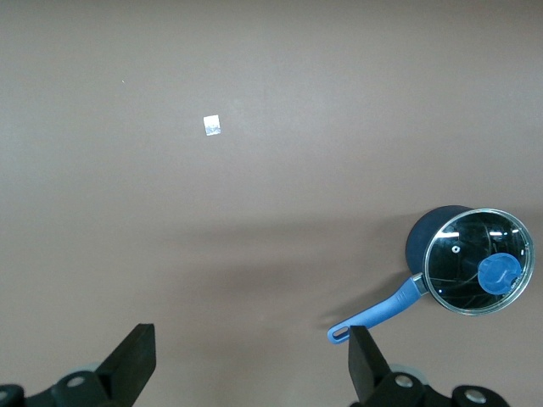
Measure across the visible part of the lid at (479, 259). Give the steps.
Real size ≈ 16.8 cm
Endpoints: (479, 209), (479, 314)
Size in the image = 314 - 209 = 105 px
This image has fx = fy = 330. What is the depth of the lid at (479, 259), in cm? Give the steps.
Distance from the camera = focal length * real size / size in the image = 330 * 16.8 / 105 = 52.8 cm
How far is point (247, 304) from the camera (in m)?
0.594
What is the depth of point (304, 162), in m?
0.558
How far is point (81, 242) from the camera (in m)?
0.573
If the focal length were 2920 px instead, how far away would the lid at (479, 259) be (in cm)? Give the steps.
Distance from the camera = focal length * real size / size in the image = 2920 * 16.8 / 105 = 467.2 cm
